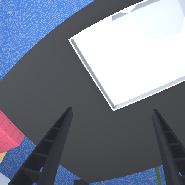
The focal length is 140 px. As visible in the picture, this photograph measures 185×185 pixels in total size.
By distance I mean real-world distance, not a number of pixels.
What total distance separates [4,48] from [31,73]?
1115 mm

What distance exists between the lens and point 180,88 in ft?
1.191

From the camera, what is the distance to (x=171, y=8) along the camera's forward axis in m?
0.260

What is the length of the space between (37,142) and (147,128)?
476 mm

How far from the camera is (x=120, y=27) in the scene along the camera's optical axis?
30.7cm

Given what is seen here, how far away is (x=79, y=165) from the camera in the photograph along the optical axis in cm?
63.6

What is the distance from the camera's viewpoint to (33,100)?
0.463 meters

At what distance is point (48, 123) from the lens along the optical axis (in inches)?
20.10

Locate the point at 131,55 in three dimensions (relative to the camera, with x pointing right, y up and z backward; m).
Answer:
(0.097, 0.094, -0.338)

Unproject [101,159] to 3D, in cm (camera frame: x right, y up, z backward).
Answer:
(3.4, -29.9, -58.4)

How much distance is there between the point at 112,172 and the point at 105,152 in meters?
0.188

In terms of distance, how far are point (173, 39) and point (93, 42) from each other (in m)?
0.203

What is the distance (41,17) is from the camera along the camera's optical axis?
1.009 m

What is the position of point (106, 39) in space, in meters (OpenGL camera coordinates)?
(0.032, 0.129, -0.328)

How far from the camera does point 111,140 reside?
0.508 metres

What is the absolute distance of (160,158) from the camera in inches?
21.50
